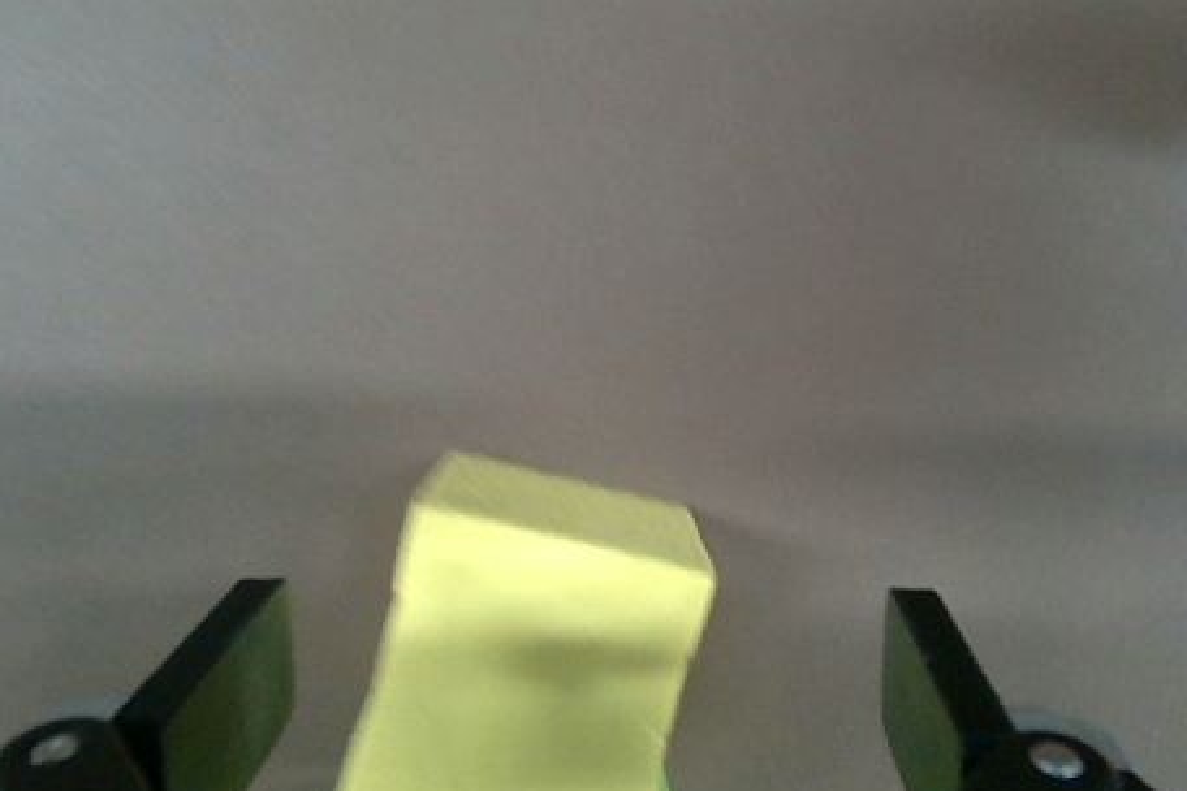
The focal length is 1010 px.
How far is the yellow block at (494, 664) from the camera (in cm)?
19.1
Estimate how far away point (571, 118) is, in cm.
24.9
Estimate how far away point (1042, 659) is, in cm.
25.3
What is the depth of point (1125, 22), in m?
0.257
